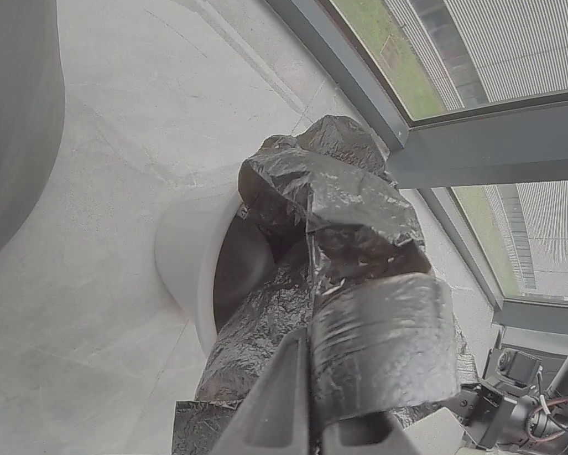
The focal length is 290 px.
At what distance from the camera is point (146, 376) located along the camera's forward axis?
372 mm

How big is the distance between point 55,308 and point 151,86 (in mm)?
309

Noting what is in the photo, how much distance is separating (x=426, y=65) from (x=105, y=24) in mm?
588

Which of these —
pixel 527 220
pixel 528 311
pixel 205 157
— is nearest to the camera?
pixel 205 157

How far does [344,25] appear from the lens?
485mm

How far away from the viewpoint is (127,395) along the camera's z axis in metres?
0.356

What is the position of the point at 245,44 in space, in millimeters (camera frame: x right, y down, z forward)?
(-70, -303, 419)

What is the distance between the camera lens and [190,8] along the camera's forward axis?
35.5cm

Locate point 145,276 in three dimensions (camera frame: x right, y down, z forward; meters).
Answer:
(-0.183, 0.068, 0.365)

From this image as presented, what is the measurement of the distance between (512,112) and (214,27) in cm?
60.2

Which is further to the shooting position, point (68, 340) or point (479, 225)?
point (479, 225)

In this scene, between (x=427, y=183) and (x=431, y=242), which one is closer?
(x=427, y=183)

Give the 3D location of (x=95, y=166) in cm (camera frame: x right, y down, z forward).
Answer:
(-23.3, -6.8, 31.5)

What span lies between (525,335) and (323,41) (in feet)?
6.739

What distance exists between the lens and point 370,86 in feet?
1.810

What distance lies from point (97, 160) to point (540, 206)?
3.660ft

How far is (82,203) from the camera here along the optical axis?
31.1 centimetres

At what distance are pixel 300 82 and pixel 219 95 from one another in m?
0.173

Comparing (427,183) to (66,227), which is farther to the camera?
(427,183)

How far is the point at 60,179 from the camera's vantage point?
291mm

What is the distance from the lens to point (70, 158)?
29.5 centimetres

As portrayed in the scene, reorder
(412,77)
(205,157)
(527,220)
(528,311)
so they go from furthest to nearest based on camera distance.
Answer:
(528,311) > (527,220) > (412,77) > (205,157)

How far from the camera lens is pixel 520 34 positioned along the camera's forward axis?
1.095 feet
